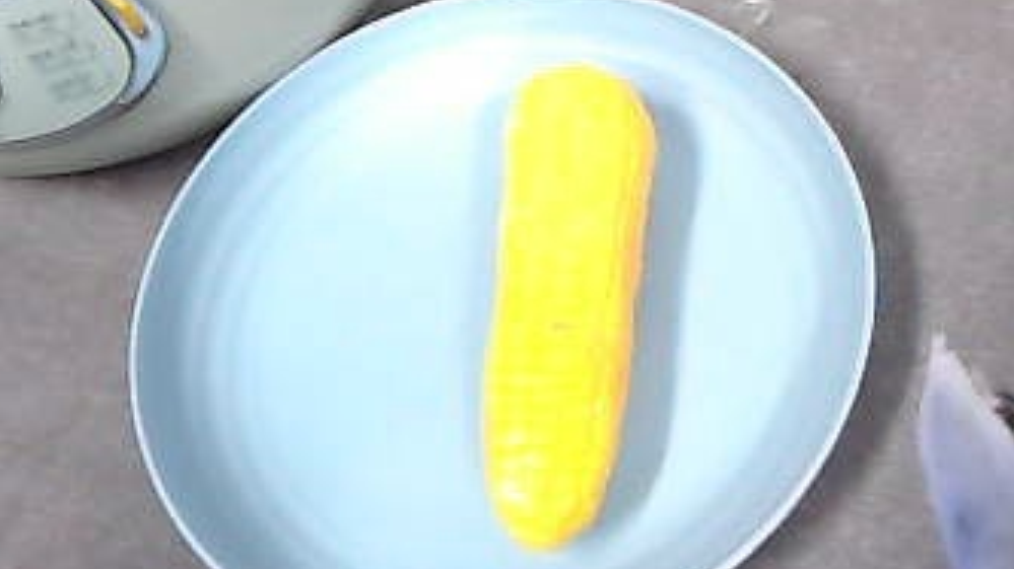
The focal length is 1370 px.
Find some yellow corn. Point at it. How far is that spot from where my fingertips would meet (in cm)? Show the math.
Where the fingertips would meet: at (458, 412), depth ~ 13.4 cm
Yellow corn: at (570, 299), depth ~ 33.7 cm
Forward = object depth - fingertip depth = 33.7 - 13.4 = 20.3 cm
Right of the fingertips ~ 2.7 cm
Down from the fingertips ~ 1.2 cm
Straight-line distance = sqrt(forward**2 + right**2 + down**2) = sqrt(20.3**2 + 2.7**2 + 1.2**2) = 20.5 cm
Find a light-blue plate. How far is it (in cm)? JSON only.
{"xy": [287, 333], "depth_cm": 39.2}
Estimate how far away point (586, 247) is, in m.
0.34
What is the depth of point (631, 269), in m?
0.35
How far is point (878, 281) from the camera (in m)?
0.36
